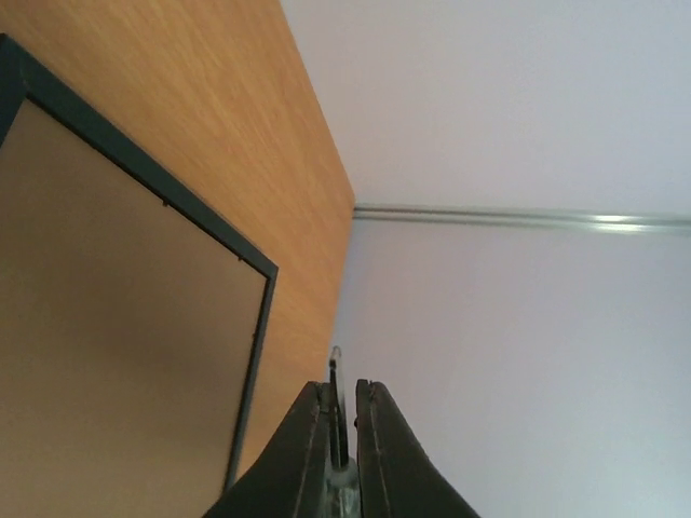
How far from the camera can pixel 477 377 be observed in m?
0.777

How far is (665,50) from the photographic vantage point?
0.486 metres

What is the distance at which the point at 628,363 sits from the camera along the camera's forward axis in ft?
2.361

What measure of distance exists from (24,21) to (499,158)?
0.662 metres

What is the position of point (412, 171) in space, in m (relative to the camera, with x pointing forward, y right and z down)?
(0.804, 0.135, -0.161)

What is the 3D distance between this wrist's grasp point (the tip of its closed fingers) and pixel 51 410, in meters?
0.226

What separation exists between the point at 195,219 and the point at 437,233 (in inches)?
25.73

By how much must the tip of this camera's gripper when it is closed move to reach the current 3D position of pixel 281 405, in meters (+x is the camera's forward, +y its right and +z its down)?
(0.505, -0.087, 0.179)

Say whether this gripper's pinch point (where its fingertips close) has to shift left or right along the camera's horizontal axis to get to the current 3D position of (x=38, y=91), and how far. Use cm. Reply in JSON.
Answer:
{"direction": "left", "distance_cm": 15.4}

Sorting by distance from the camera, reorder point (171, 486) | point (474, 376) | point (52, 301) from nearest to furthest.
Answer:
point (52, 301)
point (171, 486)
point (474, 376)

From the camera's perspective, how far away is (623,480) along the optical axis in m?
0.654

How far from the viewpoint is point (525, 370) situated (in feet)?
2.496

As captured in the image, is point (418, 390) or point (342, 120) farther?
point (418, 390)

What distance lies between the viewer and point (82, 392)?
25.6cm

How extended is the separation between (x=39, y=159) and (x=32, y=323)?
3.42 inches

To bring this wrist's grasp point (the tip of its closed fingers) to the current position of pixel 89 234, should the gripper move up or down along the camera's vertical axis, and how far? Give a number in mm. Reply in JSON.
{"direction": "up", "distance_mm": 47}

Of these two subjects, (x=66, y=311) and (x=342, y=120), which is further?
(x=342, y=120)

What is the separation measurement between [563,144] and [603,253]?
27.5 centimetres

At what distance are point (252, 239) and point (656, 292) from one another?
2.376 ft

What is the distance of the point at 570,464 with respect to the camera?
2.245 ft

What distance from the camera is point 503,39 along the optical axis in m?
0.513

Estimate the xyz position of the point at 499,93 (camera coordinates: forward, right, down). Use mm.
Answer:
(590, 221, -228)

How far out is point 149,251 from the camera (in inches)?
11.91

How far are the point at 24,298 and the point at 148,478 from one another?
0.180 metres

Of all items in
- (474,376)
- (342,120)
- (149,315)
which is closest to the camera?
(149,315)

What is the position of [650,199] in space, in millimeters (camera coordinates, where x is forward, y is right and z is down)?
(742, 547, -101)

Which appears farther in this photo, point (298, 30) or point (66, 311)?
point (298, 30)
